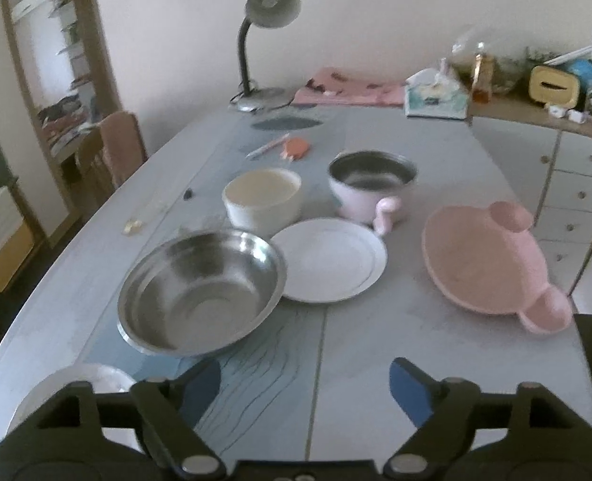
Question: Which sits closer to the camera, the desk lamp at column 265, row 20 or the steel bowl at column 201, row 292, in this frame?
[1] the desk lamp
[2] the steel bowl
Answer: [2]

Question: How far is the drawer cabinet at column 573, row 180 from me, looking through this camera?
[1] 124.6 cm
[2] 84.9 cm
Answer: [2]

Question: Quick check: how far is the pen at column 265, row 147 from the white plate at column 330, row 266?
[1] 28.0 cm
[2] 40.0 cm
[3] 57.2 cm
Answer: [2]

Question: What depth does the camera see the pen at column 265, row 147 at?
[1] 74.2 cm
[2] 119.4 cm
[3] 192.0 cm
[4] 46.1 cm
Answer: [1]

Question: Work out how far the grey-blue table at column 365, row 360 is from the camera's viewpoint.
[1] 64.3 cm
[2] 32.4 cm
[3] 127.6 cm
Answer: [2]

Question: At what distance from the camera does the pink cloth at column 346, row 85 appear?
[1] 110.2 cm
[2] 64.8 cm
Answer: [1]

